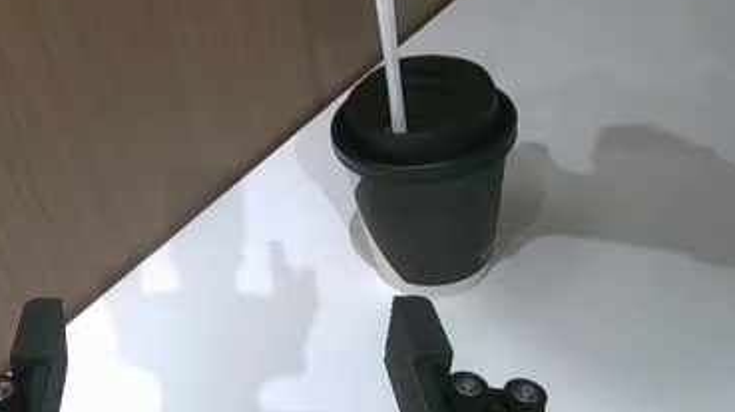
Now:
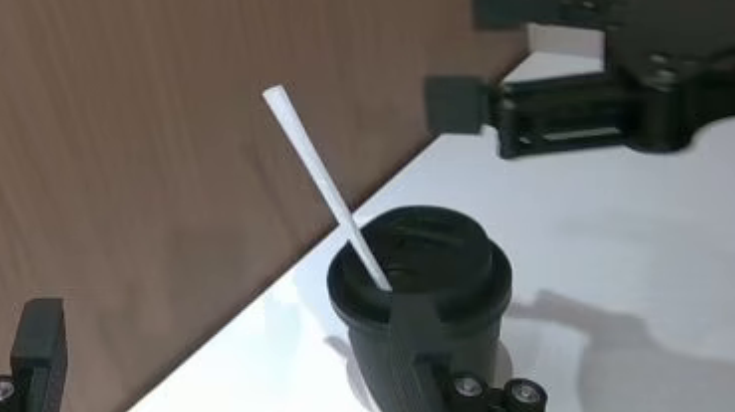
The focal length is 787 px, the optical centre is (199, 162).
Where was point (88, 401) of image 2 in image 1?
[91, 263]
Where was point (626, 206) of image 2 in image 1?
[628, 72]
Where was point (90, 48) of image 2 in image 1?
out of view
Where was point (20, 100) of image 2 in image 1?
out of view
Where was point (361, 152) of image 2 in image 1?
[362, 25]
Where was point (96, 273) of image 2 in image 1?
[96, 133]
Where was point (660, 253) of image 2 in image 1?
[661, 115]
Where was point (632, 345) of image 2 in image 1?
[630, 199]
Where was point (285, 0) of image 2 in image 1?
out of view
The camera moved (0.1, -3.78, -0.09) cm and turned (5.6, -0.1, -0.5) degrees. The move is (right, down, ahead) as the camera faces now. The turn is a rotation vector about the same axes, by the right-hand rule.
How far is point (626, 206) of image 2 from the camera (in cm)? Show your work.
Same point in image 1: (628, 72)
Lens distortion: small
Corrected for the turn = (628, 72) rotated by (-5.6, 0.1, 0.5) degrees = (628, 153)
Parallax in y = 153 − 206 = -53 px
Pixels from centre = 153 − 162 = -9 px
Depth = (focal length × move down − pixels from centre × move ahead) ÷ parallax = (787 × (-3.78) − (-9) × (-0.09)) ÷ (-53) = (-2974.86 − 0.81) ÷ (-53) = -2975.67 ÷ (-53) = 56.1 cm
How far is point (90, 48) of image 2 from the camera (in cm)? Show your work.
Same point in image 1: out of view, so can't triangulate
Depth by eye ≈ 41.7 cm
